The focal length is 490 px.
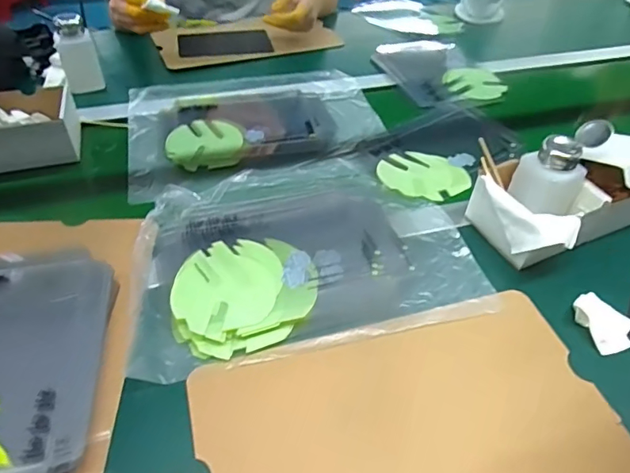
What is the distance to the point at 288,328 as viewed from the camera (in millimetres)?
451

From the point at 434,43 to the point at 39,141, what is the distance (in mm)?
707

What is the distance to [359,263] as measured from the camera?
50.1cm

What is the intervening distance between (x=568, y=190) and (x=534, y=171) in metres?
0.04

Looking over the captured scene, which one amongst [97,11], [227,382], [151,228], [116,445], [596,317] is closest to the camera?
[116,445]

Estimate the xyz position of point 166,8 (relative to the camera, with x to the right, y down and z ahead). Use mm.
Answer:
(-236, -363, 777)

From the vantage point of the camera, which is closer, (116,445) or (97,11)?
(116,445)

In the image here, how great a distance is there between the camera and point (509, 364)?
1.423ft

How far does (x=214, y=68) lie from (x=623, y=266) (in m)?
0.69

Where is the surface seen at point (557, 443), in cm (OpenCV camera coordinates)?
(19.5, 16.6, 39.1)

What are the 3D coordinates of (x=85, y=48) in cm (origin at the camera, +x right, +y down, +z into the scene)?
(-35.5, -29.0, 75.5)

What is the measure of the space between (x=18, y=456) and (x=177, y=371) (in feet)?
0.42

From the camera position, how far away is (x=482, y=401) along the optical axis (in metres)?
0.42

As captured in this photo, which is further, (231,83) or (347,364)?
(231,83)

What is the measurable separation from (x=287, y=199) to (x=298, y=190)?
0.03 m

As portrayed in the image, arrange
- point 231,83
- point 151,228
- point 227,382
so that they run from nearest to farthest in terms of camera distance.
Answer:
1. point 227,382
2. point 151,228
3. point 231,83

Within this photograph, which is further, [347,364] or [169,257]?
[169,257]

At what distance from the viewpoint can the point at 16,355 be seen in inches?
16.23

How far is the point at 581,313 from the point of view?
0.47 m

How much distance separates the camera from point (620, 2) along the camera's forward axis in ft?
3.92

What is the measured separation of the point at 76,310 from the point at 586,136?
0.53 m

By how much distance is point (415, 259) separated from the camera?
0.52 metres

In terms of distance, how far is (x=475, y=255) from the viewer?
533 mm
